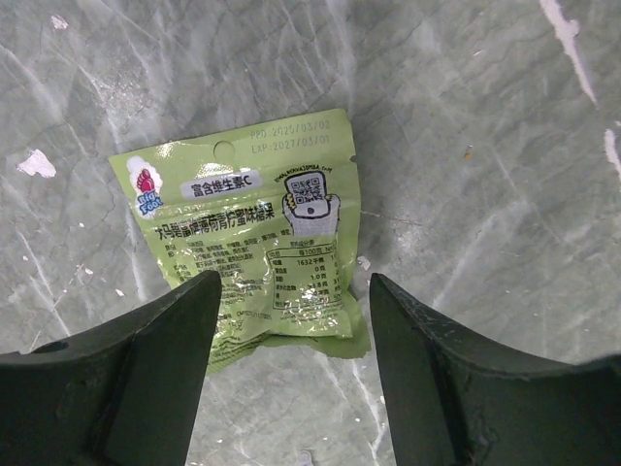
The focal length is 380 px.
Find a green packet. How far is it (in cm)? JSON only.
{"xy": [255, 204], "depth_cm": 14.6}
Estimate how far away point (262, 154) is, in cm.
13.8
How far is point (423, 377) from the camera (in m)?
0.08
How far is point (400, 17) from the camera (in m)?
0.12
